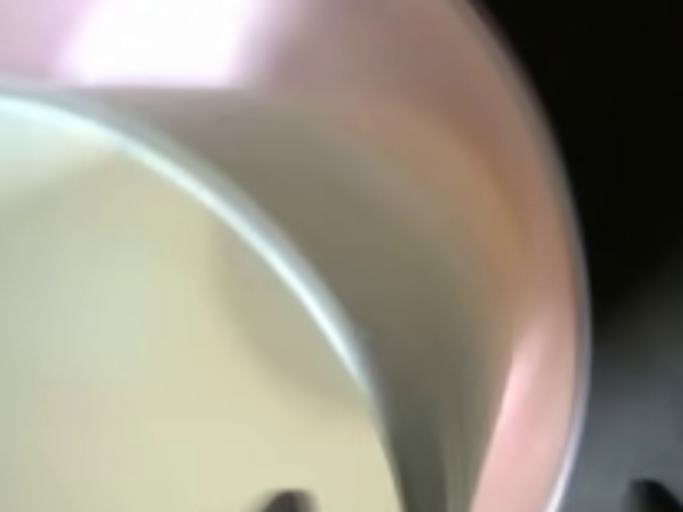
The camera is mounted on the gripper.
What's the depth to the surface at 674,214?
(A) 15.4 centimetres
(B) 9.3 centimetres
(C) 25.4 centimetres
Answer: A
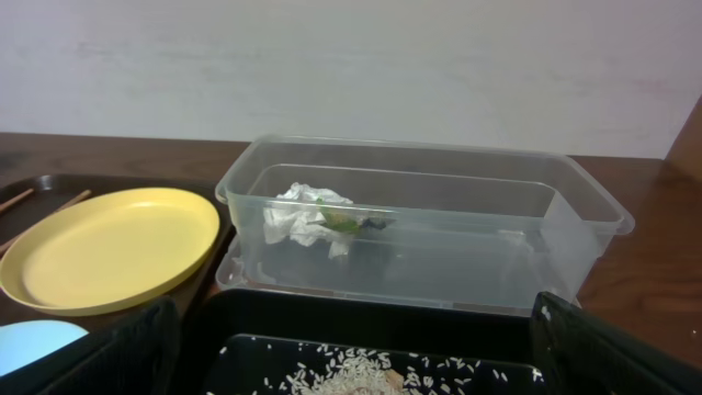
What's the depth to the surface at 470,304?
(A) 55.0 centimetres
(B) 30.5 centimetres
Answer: B
